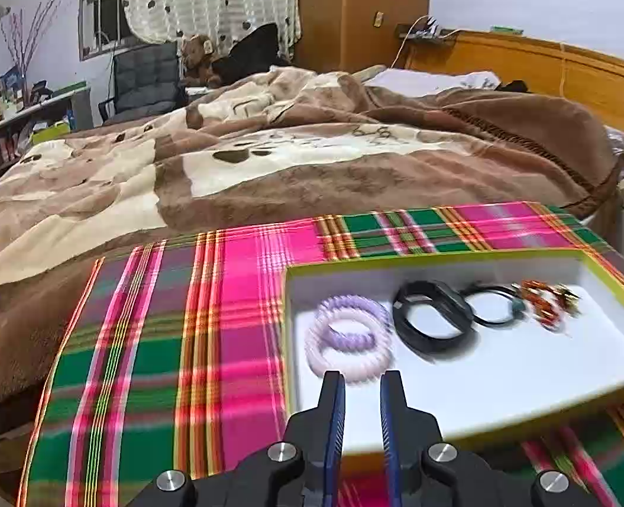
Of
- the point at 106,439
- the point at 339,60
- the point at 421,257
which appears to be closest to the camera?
the point at 106,439

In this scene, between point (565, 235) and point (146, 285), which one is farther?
point (565, 235)

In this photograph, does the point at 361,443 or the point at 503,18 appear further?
the point at 503,18

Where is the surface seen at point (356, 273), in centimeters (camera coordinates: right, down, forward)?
(3.4, 1.5, 27.5)

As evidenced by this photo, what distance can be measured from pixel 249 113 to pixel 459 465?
123.3cm

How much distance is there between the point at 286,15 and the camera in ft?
7.051

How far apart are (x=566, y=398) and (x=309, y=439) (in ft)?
0.659

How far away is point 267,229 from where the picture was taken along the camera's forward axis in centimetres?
38.6

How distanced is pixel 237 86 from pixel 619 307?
1414 millimetres

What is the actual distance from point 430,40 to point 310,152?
1.409 meters

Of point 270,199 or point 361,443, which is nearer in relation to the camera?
point 361,443

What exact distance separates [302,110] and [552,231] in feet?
2.757

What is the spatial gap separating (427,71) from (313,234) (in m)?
1.807

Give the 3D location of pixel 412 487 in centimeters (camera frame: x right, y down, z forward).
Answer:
(2.0, 5.0, 6.4)

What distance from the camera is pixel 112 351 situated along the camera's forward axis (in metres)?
0.243

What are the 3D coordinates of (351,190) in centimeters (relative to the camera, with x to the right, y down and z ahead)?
(6.7, -10.9, 62.1)

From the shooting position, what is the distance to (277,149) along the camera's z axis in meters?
0.770

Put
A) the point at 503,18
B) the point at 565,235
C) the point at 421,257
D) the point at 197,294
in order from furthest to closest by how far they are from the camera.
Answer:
the point at 503,18, the point at 565,235, the point at 197,294, the point at 421,257

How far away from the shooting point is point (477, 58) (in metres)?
1.434

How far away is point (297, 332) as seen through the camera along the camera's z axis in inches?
10.07

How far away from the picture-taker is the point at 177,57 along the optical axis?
201.5 centimetres

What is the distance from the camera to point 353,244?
35.4cm

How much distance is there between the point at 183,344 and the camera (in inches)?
9.86
